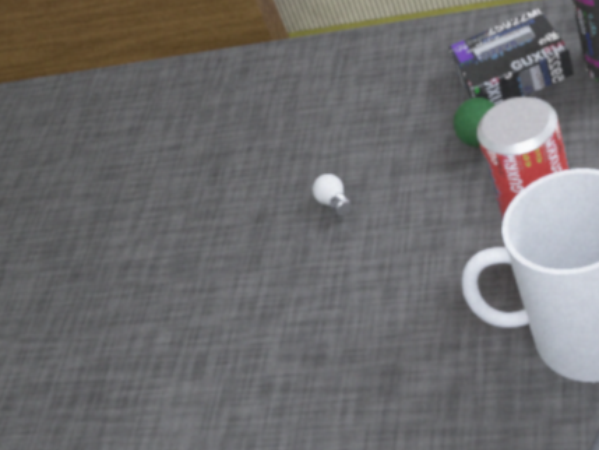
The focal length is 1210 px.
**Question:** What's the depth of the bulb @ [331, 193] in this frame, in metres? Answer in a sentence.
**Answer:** Seen from the camera, the bulb @ [331, 193] lies at a depth of 0.967 m.

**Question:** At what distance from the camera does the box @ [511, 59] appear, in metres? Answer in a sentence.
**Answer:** The picture puts the box @ [511, 59] at a depth of 0.992 m.

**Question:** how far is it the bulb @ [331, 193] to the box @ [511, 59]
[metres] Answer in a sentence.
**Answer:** The distance from the bulb @ [331, 193] to the box @ [511, 59] is 0.188 m.

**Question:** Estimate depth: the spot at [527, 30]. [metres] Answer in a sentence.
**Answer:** The camera is separated from the spot at [527, 30] by 1.011 m.

